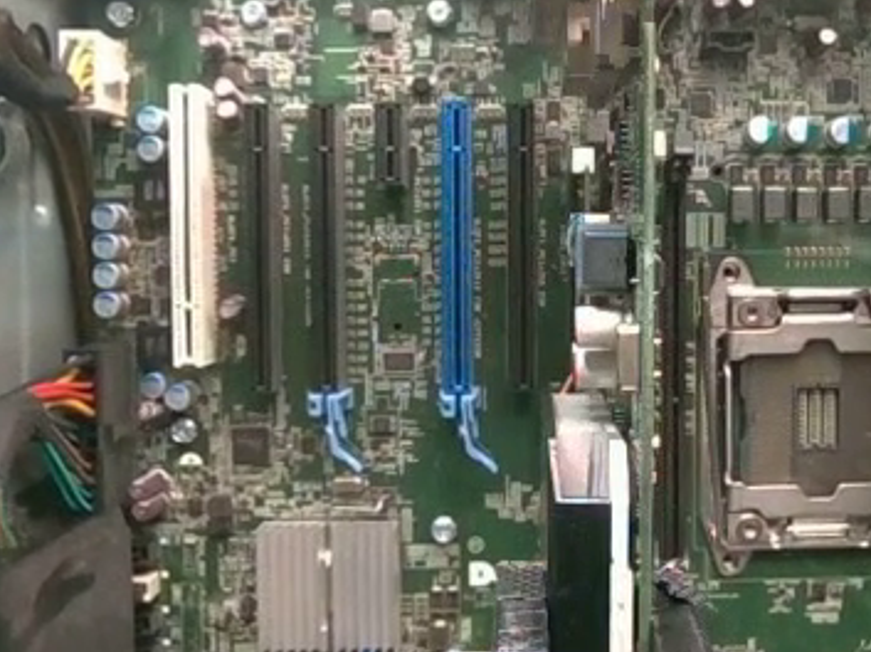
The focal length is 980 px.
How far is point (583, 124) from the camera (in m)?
0.310
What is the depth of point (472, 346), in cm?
30.9
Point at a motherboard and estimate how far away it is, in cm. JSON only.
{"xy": [371, 223], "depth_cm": 31.0}
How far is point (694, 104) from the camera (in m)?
0.310
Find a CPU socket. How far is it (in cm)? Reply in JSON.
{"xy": [815, 376], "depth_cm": 31.4}
